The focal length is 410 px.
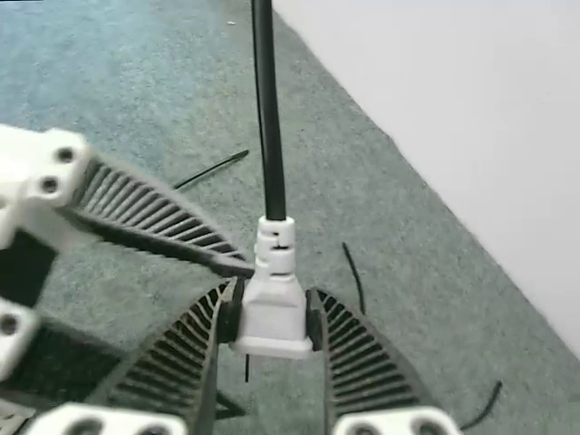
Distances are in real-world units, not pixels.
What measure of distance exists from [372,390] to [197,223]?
0.258 feet

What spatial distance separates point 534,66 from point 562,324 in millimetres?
306

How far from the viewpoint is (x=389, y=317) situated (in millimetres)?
437

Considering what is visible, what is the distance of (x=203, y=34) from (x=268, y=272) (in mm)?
607

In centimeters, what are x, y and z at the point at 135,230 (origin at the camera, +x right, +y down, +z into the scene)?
(-5.2, 0.4, 13.0)

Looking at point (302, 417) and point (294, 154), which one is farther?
point (294, 154)

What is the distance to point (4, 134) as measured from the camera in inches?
4.96

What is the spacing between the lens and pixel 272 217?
118 millimetres

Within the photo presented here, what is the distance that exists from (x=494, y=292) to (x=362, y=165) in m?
0.23

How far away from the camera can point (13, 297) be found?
125mm

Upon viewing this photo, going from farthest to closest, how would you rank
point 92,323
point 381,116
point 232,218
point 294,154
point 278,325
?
point 381,116 > point 294,154 > point 232,218 > point 92,323 > point 278,325

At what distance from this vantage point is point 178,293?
1.256ft

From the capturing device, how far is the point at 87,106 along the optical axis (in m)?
0.48

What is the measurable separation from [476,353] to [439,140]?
0.28 m

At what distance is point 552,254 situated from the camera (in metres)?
0.48

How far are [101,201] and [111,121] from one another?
395 mm

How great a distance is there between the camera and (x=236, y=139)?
0.52 meters

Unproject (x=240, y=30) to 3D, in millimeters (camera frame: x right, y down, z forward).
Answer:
(-95, -305, 666)

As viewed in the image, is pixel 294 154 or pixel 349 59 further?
pixel 349 59

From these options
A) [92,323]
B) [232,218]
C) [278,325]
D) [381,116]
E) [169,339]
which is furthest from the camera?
[381,116]

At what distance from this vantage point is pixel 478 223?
54.8 centimetres

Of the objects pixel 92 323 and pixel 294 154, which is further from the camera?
pixel 294 154

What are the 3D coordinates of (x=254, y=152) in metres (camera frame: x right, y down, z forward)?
(-0.057, -0.083, 0.518)
